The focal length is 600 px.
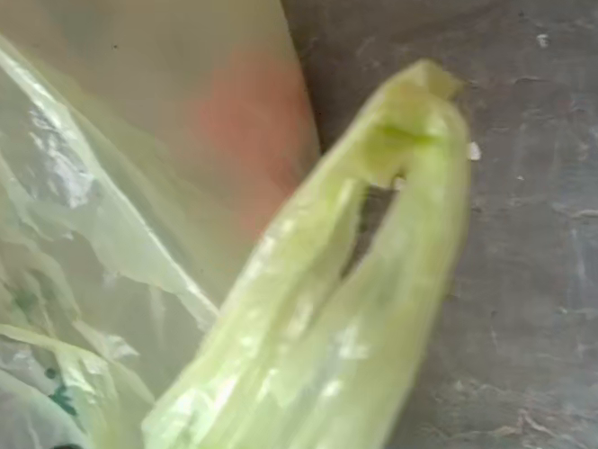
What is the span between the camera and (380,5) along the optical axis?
325 millimetres

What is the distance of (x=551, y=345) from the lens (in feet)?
0.871

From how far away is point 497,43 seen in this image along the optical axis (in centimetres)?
27.2

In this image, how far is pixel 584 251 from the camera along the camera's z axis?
251 mm

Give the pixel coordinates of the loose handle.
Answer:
(335, 282)

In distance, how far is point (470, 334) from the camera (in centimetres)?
29.7

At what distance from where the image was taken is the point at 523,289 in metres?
0.273

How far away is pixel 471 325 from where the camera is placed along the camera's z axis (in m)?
0.297
